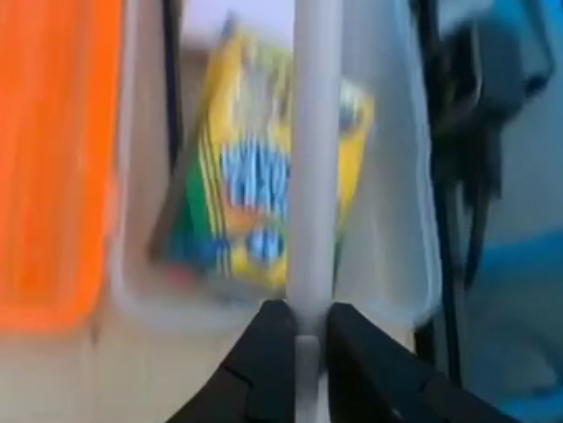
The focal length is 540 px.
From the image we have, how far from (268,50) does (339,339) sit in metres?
0.162

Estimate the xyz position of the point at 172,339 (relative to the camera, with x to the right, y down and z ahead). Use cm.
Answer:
(-4.6, 5.4, 22.3)

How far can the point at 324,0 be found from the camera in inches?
4.04

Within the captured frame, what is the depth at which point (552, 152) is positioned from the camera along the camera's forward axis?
4.143ft

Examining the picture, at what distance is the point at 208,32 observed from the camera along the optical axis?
0.814 feet

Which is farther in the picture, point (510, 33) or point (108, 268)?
point (510, 33)

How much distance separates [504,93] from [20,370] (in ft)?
0.772

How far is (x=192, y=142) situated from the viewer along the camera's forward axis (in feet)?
0.706

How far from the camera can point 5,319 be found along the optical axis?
0.662 ft

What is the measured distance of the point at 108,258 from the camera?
0.700 ft

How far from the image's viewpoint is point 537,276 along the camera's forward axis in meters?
0.644

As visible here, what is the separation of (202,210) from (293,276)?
0.334ft

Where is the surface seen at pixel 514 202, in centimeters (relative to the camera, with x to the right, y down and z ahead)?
(50.6, -1.8, 118.2)

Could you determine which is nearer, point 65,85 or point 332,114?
point 332,114

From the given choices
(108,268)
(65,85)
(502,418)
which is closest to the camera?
(502,418)

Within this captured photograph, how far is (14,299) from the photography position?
20.6 centimetres

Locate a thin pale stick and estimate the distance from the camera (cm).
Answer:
(312, 139), 10.4 cm

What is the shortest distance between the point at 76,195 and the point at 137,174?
0.028 m
